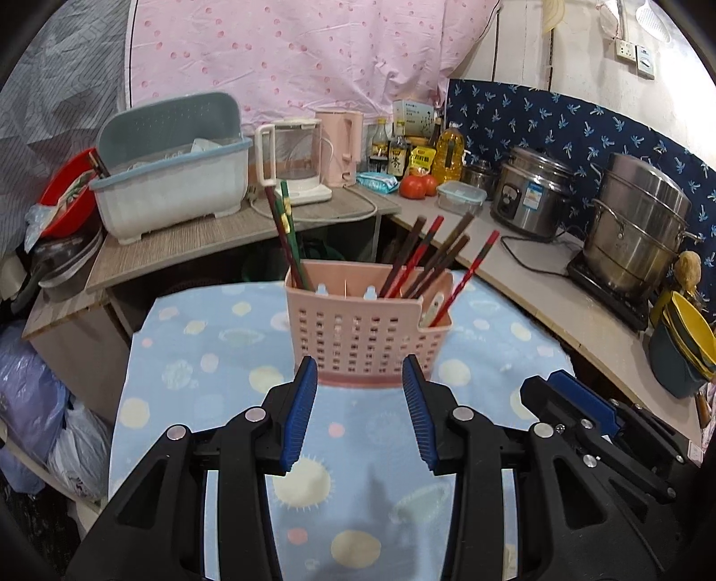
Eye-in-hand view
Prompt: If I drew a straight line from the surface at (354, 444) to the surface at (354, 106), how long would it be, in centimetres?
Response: 105.5cm

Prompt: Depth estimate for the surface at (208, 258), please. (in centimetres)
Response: 72.8cm

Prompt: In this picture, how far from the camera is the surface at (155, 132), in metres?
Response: 0.509m

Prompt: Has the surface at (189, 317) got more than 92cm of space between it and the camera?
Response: No

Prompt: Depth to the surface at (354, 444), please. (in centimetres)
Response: 28.0cm

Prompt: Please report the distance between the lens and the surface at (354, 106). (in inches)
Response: 34.4in

